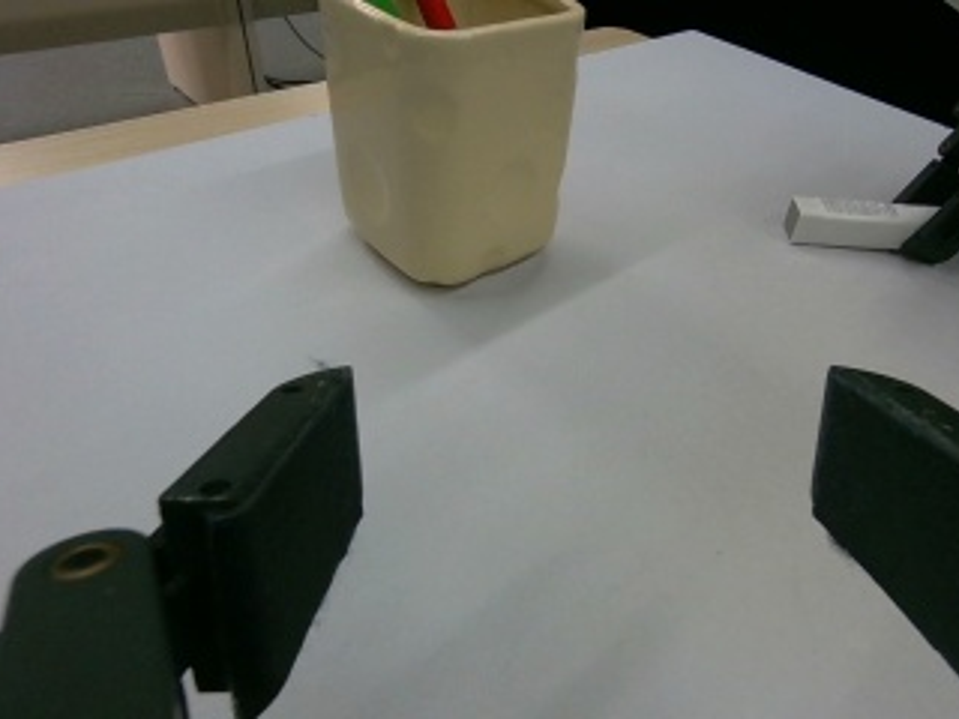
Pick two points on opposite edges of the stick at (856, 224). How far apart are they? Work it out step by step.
Actual span ≈ 6.9 cm
Edge pixels: (786, 219), (917, 229)
Apparent span = √((917 - 786)² + (229 - 219)²) = 131 px
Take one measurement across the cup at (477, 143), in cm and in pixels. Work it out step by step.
Actual span ≈ 9.9 cm
Edge pixels: (334, 143), (567, 143)
Apparent span = 567 - 334 = 233 px
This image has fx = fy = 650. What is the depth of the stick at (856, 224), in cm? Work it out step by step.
Distance from the camera = focal length × actual span / apparent span = 650 × 6.9 / 131 = 34.2 cm
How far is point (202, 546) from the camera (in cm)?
6.5
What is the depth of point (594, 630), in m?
0.187
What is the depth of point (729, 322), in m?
0.299
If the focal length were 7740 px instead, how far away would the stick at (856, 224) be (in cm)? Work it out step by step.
Distance from the camera = focal length × actual span / apparent span = 7740 × 6.9 / 131 = 407.7 cm
